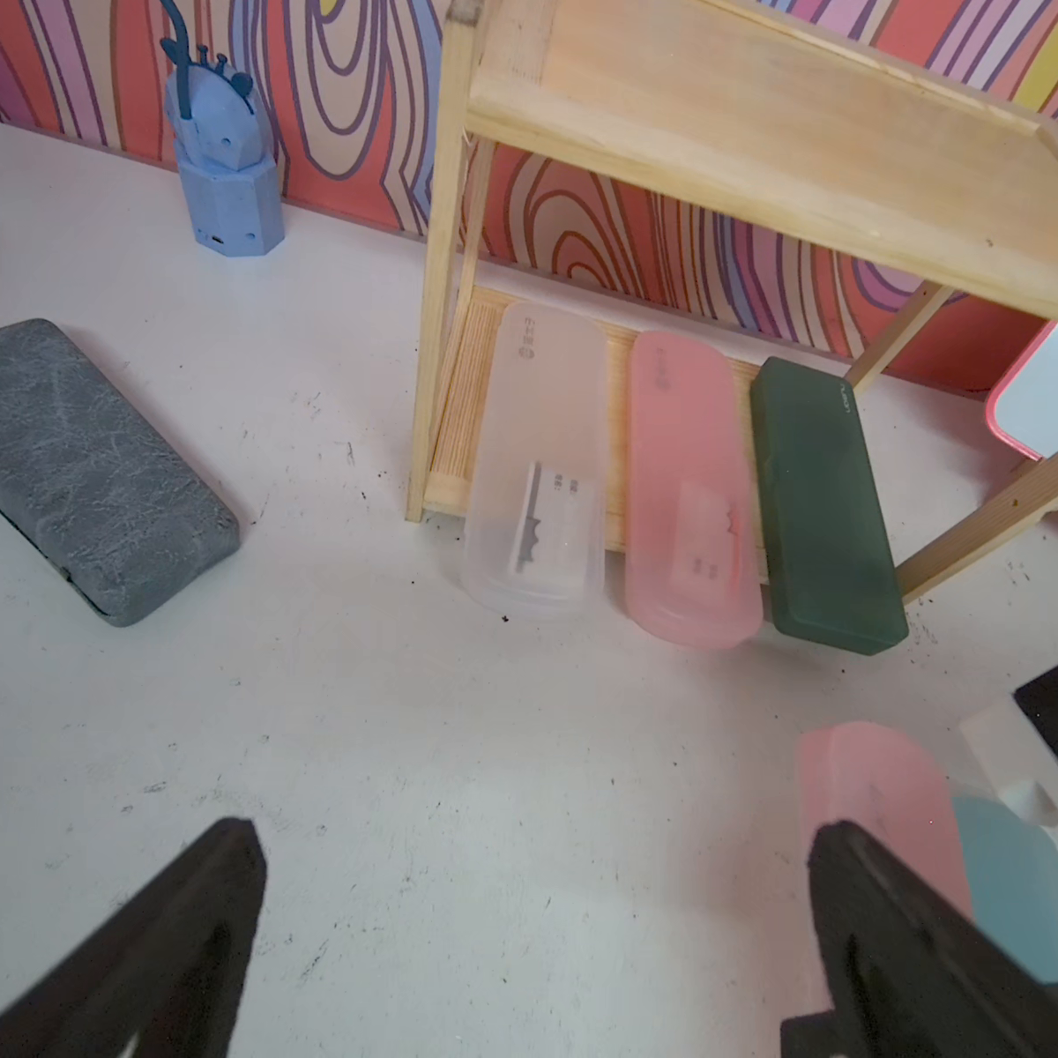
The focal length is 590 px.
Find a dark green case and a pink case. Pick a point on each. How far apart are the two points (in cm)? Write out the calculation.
Dark green case: at (836, 597), depth ≈ 33.1 cm
Pink case: at (695, 597), depth ≈ 31.7 cm
Offset in the image plane ≈ 8.2 cm
Depth offset = 33.1 - 31.7 = 1.4 cm
Distance = √(offset in the image plane² + depth offset²) = √(8.2² + 1.4²) = 8.3 cm
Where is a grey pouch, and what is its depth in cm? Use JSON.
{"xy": [31, 424], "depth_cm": 28.0}
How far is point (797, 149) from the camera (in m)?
0.213
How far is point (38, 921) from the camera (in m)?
0.217
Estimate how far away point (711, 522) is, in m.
0.344
